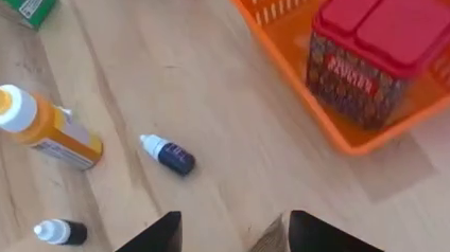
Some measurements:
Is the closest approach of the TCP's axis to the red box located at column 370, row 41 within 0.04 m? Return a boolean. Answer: False
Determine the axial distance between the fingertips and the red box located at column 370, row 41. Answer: It's 0.093 m.
